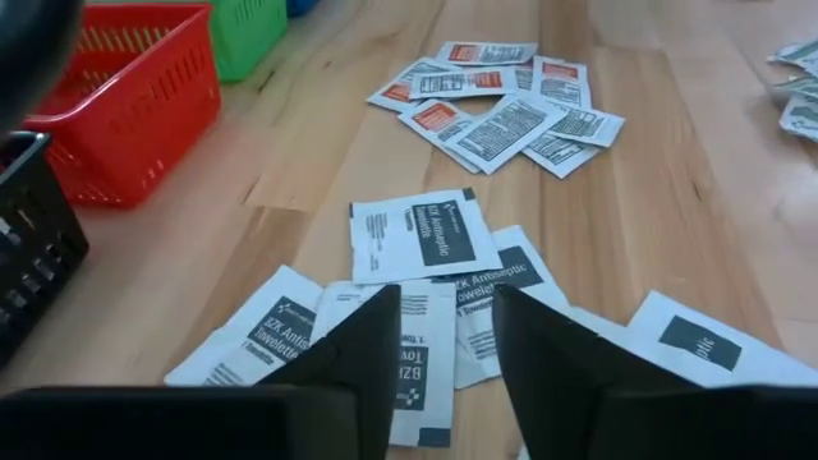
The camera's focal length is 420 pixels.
To land the fingertips on the white antiseptic packet located at (524, 115), translate the gripper 5 cm to the right, 4 cm up and 13 cm forward.
Measured sideways from the fingers, the position of the black bin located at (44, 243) is 15 cm to the left.
